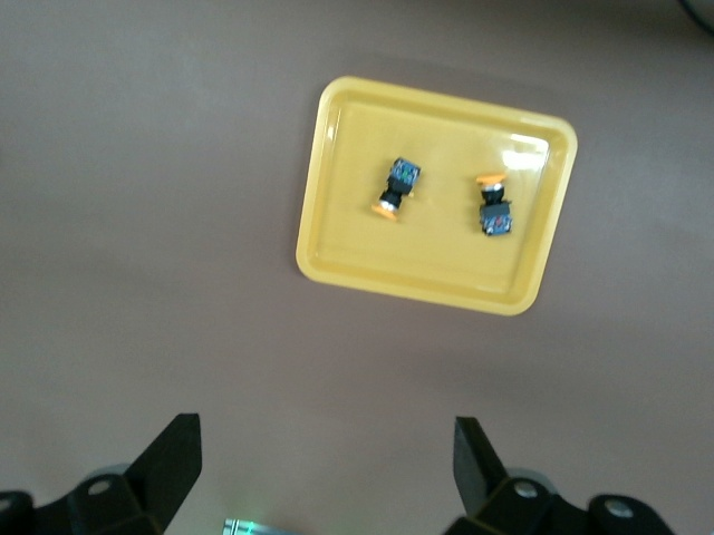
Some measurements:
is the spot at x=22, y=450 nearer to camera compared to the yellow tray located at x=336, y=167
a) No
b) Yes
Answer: a) No
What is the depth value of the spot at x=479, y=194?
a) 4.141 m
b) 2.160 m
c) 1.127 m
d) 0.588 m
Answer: d) 0.588 m
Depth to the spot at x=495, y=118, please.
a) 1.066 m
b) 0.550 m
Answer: b) 0.550 m
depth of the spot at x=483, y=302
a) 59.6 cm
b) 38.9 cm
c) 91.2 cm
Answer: a) 59.6 cm
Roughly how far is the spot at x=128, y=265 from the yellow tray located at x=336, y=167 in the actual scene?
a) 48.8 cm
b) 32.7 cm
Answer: b) 32.7 cm
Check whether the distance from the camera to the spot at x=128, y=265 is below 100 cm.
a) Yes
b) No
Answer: a) Yes
